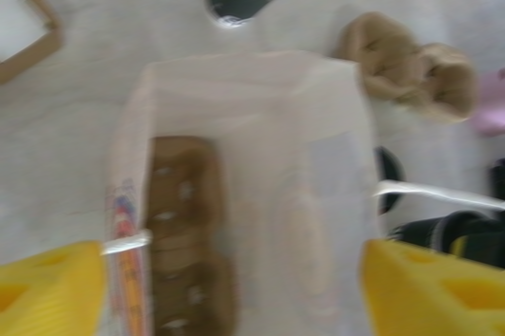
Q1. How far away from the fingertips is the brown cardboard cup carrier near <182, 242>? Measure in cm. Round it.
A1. roughly 29 centimetres

